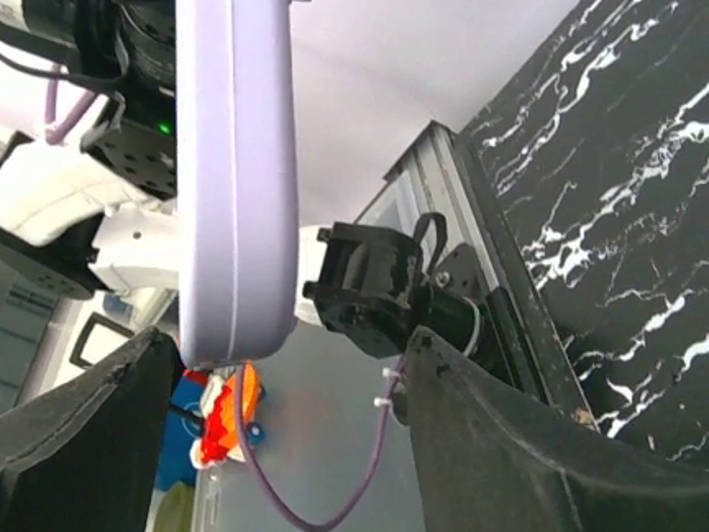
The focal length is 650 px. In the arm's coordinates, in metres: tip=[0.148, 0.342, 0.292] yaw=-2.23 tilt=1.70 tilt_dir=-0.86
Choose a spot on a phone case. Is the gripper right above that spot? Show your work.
Phone case: pixel (233, 102)
Spot straight below the gripper: right of the picture
Gap right in the picture ≈ 0.064 m (measured parallel to the ground, though from here the point appears left of the landing spot)
Gap up in the picture ≈ -0.049 m
Picture right, in the arm's axes = (cos(yaw), sin(yaw)) = (cos(-2.23), sin(-2.23)) = (-0.612, -0.790)
Picture up, in the arm's axes = (-sin(yaw), cos(yaw)) = (0.790, -0.612)
Move = gap right × picture right + gap up × picture up = 0.064 × (-0.612, -0.790) + (-0.049) × (0.790, -0.612) = (-0.078, -0.021) m
New position = tip + move = (0.148, 0.342) + (-0.078, -0.021) = (0.070, 0.321) m
Length of the move = √((-0.078)² + (-0.021)²) = 0.081 m
Lined up (within 0.02 m)? 0.081 ≥ 0.02, so no
